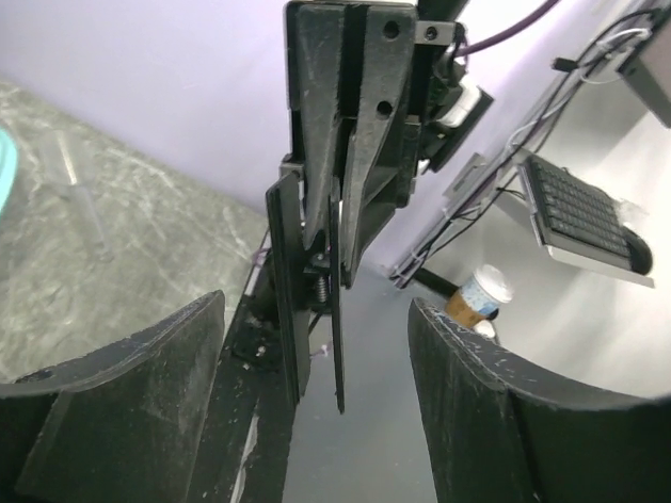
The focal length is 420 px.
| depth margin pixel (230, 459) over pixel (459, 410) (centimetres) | 35.5 |
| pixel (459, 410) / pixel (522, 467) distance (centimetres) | 2.8 |
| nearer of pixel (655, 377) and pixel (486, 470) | pixel (486, 470) |
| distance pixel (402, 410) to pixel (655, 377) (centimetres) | 98.6 |
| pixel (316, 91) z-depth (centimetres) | 18.5 |
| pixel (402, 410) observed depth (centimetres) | 63.1 |
